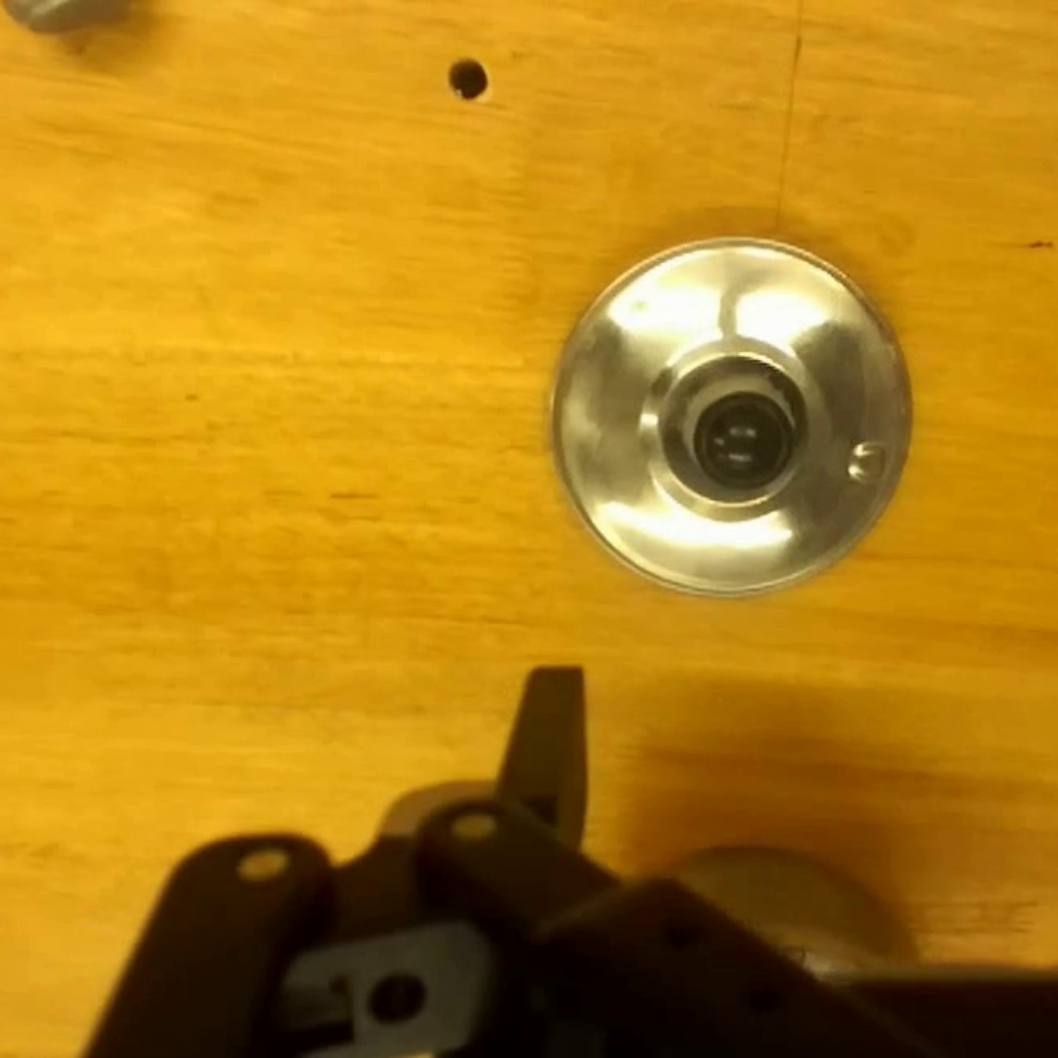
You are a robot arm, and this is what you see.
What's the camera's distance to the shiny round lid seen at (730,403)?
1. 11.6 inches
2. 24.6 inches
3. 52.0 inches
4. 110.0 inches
1.

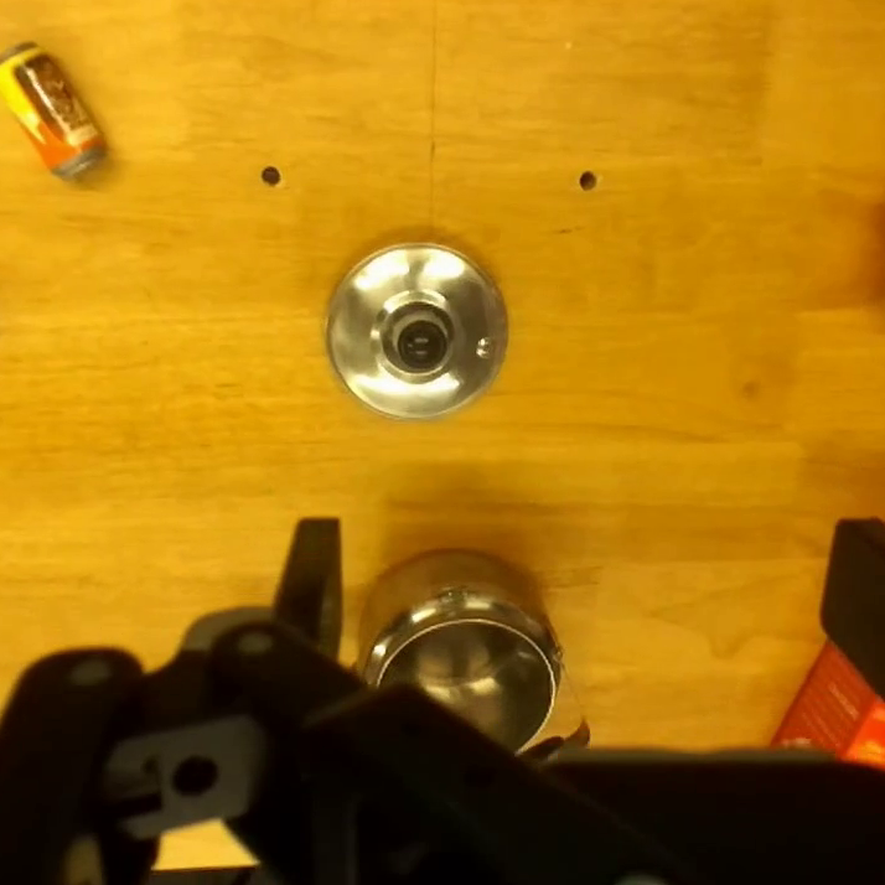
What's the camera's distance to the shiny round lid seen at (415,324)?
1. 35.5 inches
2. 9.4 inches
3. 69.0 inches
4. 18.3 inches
4.

